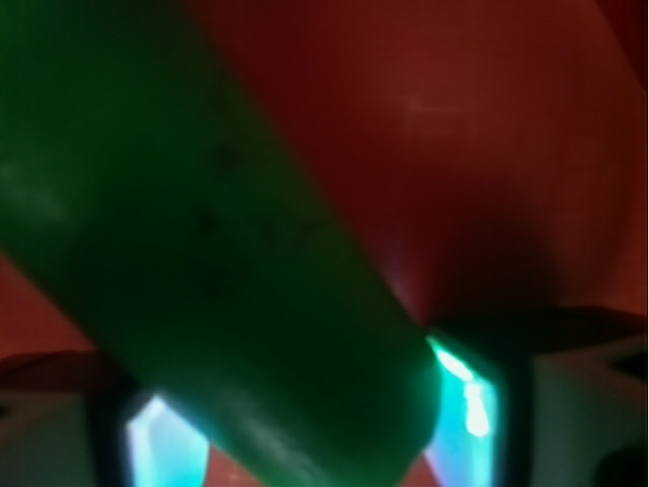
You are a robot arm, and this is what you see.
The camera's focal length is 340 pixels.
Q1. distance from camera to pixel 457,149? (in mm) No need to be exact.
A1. The depth is 62 mm.

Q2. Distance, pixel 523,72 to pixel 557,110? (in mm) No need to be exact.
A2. Just about 11 mm.

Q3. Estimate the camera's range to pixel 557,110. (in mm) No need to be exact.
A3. 64 mm, roughly.

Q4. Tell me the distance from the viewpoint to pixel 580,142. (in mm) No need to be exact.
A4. I'd say 65 mm.

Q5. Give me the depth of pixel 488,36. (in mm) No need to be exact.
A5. Its depth is about 60 mm.

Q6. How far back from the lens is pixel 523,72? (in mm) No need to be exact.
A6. I'd say 62 mm.

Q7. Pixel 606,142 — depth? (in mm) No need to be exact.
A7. The depth is 65 mm.

